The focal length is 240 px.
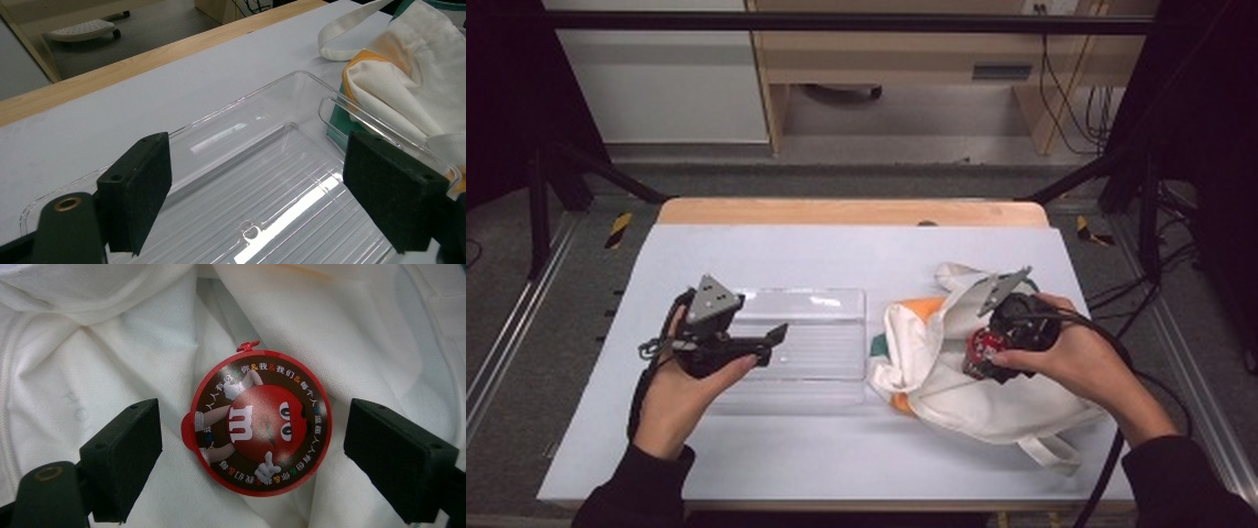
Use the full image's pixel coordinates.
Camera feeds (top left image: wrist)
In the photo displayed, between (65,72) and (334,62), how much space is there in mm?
1613

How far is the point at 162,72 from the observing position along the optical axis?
37.8cm

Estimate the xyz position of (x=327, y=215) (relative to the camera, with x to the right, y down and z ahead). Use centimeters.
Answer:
(8.8, 7.7, 22.1)

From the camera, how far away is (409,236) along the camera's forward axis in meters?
0.068

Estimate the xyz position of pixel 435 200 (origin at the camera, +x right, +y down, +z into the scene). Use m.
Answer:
(0.054, 0.018, 0.064)

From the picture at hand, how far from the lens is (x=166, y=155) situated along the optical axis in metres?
0.094

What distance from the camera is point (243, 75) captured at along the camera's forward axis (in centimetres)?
36.7

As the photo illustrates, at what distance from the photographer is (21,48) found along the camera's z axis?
3.491 ft

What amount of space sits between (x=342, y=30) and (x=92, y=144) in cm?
36.6

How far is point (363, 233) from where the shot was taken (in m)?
0.209

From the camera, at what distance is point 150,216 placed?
7.9cm

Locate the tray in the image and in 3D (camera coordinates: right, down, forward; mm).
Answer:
(258,182), at (26, 52, 246)

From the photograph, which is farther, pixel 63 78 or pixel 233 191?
pixel 63 78

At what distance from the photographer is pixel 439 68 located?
227 mm

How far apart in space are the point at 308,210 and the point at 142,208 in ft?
0.612

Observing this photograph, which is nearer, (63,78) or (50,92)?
(50,92)

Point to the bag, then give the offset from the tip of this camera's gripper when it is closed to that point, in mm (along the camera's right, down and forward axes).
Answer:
(418, 83), offset (180, -58, 130)

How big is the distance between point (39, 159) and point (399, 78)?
40.2 cm

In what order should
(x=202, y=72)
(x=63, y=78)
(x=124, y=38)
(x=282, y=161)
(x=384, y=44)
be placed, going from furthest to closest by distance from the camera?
(x=124, y=38), (x=63, y=78), (x=202, y=72), (x=384, y=44), (x=282, y=161)
